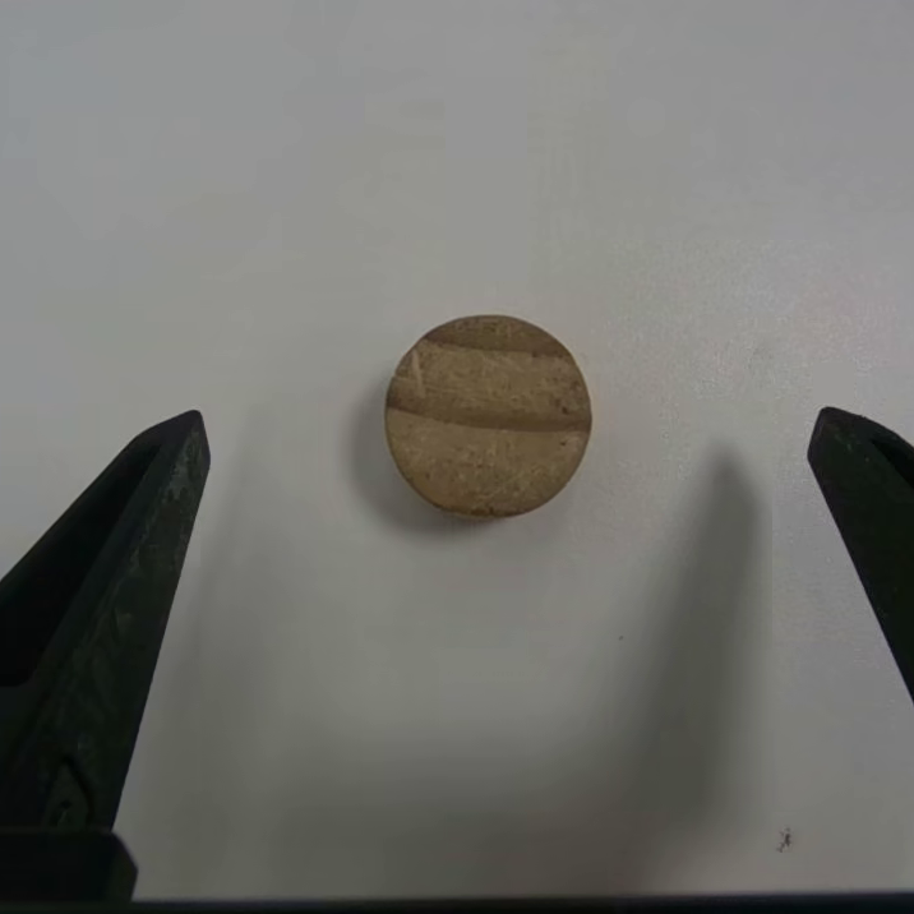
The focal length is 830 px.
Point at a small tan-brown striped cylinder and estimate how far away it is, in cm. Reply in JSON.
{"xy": [488, 414], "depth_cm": 12.8}
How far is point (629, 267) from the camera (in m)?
0.151
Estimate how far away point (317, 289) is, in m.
0.153
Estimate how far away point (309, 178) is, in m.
0.154
